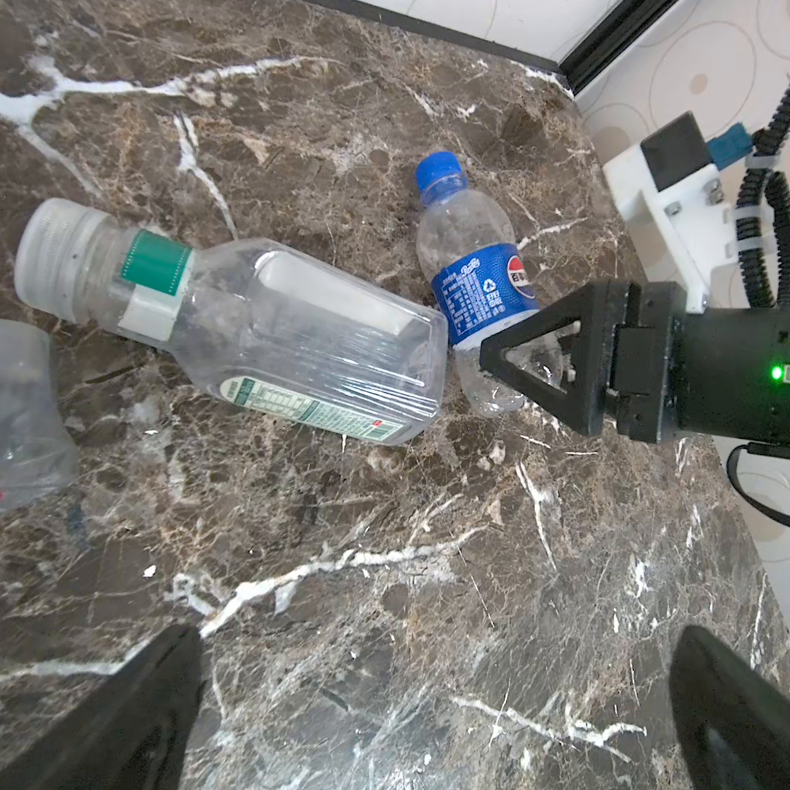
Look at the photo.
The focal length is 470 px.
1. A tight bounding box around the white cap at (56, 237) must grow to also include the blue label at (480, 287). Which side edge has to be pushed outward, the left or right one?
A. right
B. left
A
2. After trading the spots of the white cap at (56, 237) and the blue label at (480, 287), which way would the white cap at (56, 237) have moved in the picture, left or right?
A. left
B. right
B
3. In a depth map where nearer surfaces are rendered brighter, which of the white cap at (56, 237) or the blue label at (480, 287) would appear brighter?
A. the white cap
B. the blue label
A
